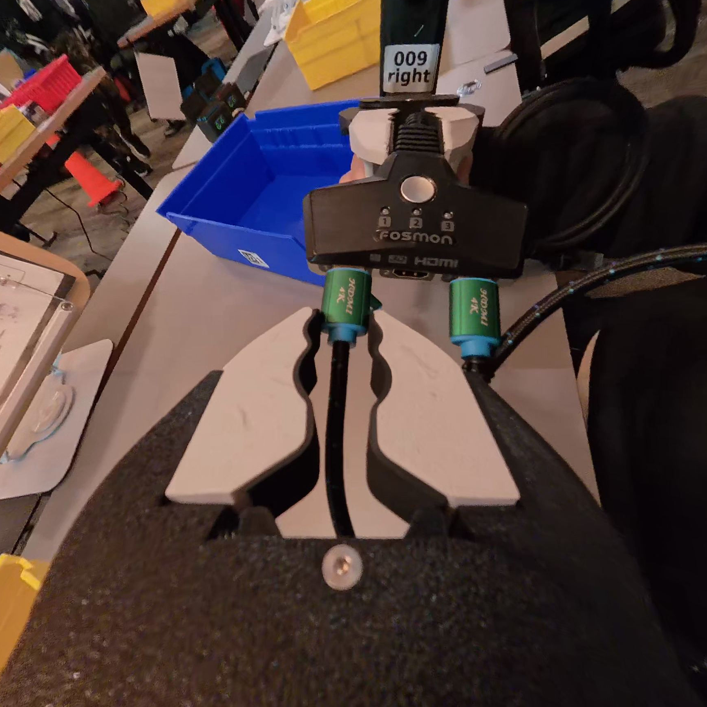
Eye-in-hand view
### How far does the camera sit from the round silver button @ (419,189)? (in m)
Approx. 0.137 m.

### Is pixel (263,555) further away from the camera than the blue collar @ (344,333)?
No.

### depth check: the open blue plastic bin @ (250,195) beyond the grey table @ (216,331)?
Yes.

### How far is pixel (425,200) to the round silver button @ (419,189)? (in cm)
Approx. 0.6 cm.

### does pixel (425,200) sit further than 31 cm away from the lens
No.

